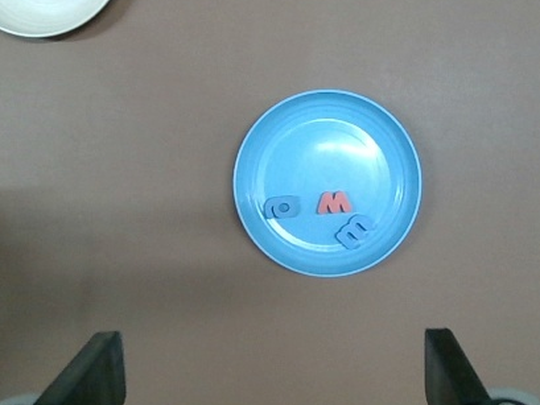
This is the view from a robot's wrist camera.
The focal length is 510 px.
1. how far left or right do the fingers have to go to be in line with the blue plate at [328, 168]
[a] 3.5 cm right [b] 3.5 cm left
a
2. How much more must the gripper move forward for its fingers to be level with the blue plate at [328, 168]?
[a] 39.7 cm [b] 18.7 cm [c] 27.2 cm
a
